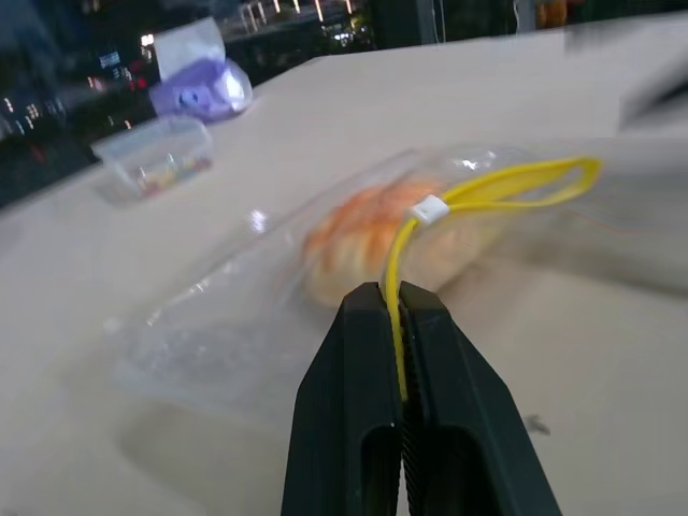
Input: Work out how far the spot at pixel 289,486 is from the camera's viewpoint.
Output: 55mm
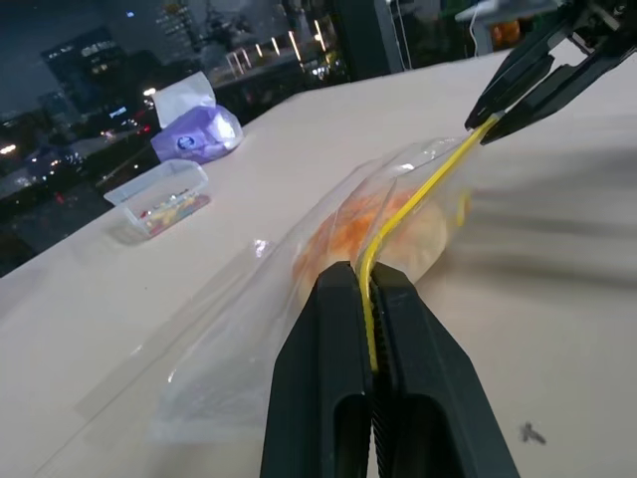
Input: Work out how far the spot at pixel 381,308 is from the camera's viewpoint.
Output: 74mm
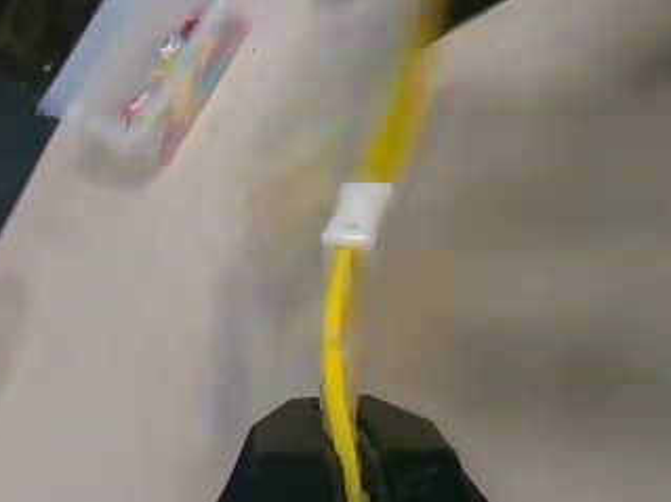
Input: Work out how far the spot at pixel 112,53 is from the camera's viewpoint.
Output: 484mm
